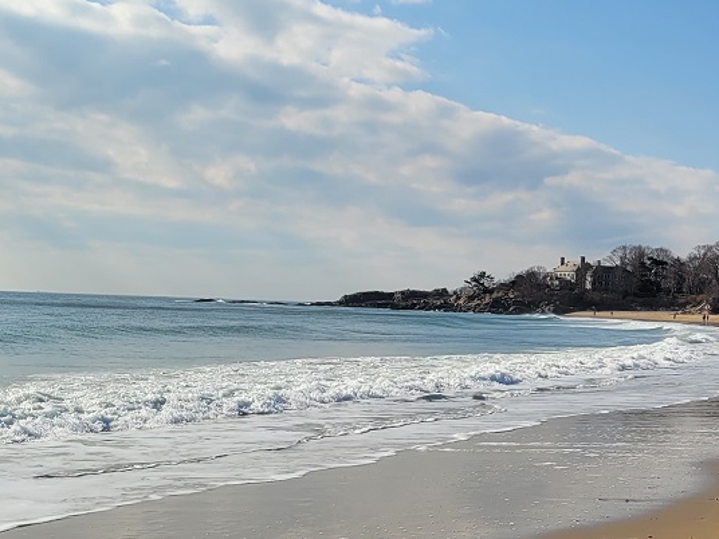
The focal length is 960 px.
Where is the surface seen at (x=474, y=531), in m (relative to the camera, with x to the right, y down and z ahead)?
(0.97, 2.18, 8.02)

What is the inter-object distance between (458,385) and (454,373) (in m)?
3.05

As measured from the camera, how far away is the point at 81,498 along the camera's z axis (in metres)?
10.1

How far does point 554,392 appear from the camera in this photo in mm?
21982

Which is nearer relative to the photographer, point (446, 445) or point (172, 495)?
point (172, 495)

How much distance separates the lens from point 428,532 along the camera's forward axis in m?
8.05

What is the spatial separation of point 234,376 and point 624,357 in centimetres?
1567

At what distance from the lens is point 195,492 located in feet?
33.7

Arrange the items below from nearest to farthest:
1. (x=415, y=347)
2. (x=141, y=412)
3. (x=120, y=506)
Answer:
1. (x=120, y=506)
2. (x=141, y=412)
3. (x=415, y=347)

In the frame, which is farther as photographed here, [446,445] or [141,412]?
[141,412]

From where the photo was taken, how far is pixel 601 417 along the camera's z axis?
16.4 meters

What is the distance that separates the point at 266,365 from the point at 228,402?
11119mm

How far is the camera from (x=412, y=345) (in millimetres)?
47725

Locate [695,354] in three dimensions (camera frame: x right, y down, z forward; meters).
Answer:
(13.67, 3.55, 37.61)

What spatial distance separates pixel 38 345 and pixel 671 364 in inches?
875

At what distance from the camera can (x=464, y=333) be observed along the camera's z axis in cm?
7156

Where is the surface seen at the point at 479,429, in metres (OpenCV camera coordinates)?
(1.91, 2.52, 15.10)

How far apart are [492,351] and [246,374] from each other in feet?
56.7

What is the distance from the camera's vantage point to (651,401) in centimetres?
1932

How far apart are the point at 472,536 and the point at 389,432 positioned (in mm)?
7251

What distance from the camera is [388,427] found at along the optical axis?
51.8 ft

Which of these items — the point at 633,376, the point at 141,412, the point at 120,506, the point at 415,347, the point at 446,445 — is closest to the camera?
the point at 120,506
